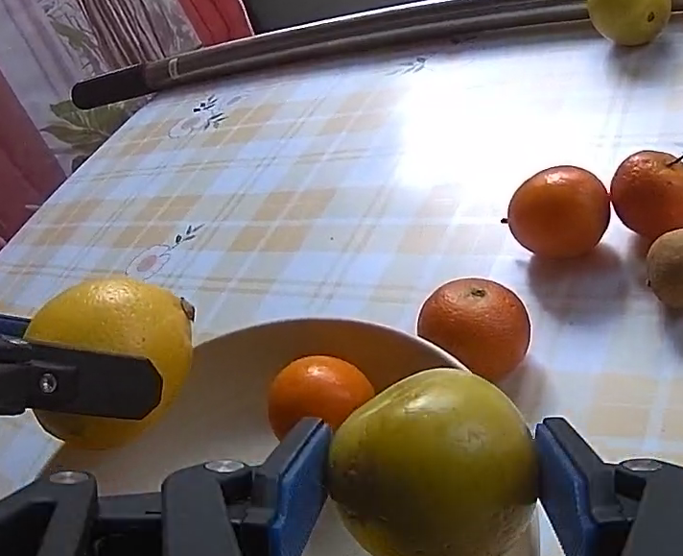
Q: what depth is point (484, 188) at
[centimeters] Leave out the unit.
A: 32.6
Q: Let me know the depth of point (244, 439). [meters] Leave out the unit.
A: 0.263
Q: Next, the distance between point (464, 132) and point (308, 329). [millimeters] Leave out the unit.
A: 165
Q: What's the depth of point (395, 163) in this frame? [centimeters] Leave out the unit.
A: 37.3
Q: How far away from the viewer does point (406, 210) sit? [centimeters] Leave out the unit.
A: 33.8
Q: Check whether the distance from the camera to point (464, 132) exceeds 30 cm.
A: yes
